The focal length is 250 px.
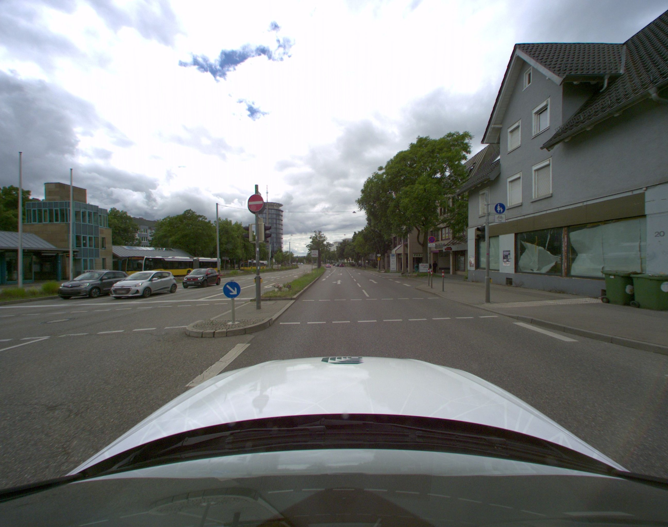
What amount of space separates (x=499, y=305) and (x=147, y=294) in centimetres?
1699

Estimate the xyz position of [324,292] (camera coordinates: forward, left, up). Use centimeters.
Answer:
(1394, 77, -168)

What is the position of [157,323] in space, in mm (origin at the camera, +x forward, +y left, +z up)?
(6760, 4899, -1641)

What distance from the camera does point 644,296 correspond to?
7.22 m

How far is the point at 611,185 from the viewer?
28.4 ft

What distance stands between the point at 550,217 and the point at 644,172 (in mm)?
3543

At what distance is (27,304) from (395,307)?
17.7m

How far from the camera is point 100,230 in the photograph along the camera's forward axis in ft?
103

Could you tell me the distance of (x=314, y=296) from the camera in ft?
38.9

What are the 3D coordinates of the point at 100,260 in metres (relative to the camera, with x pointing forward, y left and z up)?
(31.37, 29.92, 0.25)

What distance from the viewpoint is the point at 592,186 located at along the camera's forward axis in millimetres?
9249

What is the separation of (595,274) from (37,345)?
16.1 meters

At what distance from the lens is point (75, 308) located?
10.4 meters

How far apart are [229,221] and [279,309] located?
244 ft

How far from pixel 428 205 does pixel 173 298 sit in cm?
1975

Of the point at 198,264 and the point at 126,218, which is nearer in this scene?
the point at 198,264

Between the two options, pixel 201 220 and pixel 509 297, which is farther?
pixel 201 220

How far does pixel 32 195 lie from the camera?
1647 inches

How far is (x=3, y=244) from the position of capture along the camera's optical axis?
22.3 meters

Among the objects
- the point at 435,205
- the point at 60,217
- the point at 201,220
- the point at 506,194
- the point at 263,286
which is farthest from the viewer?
the point at 201,220

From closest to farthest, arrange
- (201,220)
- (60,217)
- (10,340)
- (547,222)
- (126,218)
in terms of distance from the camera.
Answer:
(10,340), (547,222), (60,217), (201,220), (126,218)

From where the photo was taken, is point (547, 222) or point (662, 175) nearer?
point (662, 175)

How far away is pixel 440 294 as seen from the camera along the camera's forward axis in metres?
11.8
